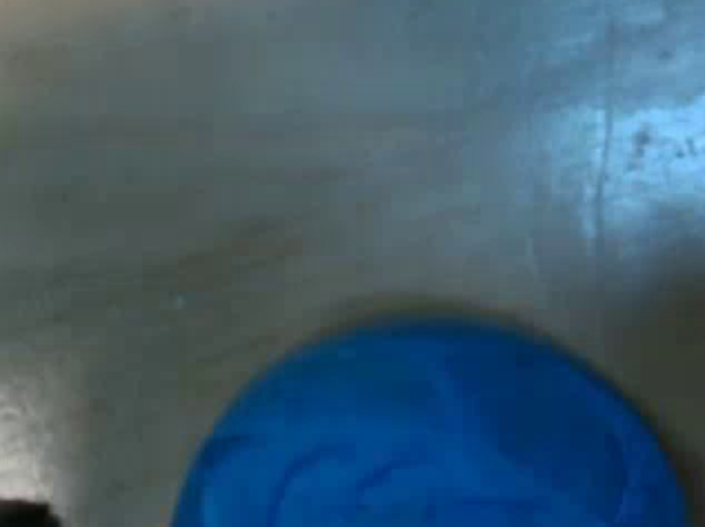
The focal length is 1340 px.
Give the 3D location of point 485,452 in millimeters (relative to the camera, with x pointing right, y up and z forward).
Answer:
(11, -16, 115)

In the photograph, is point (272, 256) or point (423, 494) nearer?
point (423, 494)

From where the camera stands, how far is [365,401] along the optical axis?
0.119m

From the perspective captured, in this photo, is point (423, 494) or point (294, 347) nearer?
point (423, 494)

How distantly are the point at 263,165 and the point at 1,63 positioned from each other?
2.6 cm

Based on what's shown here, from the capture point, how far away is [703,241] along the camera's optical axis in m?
0.132

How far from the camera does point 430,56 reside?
12.8cm

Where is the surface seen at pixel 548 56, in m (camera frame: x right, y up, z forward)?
(0.019, 0.020, 0.128)

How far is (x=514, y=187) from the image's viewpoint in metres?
0.131

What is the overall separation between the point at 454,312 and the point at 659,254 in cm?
2.1

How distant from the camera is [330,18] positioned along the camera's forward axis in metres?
0.128

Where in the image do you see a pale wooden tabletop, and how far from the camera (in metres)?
[50,12], 0.128 metres

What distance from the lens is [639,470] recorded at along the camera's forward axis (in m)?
0.123

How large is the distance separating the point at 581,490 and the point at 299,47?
49 mm

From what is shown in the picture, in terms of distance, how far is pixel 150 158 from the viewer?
13.1cm

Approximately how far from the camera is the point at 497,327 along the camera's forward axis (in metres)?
0.133

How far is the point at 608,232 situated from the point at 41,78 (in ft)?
0.184
